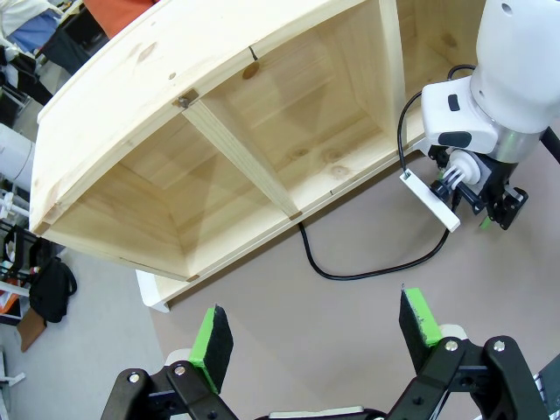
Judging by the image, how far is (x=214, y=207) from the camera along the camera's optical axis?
51.2cm

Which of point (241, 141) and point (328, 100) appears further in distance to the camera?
point (328, 100)

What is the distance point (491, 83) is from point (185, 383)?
0.885ft

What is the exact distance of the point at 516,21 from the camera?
5.08 inches

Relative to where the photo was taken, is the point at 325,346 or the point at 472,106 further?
the point at 325,346

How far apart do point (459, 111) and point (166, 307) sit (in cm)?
56.2

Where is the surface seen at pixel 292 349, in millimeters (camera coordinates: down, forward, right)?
(208, 458, 20)

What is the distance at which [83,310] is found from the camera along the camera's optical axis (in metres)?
1.859

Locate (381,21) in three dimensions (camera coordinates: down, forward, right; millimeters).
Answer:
(-170, 233, 90)

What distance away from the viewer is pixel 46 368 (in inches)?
73.31

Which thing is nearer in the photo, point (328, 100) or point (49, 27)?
point (328, 100)

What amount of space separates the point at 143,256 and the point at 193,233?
0.120 meters

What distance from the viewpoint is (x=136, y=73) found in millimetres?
257

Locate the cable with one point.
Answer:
(348, 276)

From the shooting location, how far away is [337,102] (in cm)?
49.4

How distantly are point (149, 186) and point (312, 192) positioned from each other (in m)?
0.283

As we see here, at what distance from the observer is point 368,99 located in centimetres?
41.5

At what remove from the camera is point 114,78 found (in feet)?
0.892
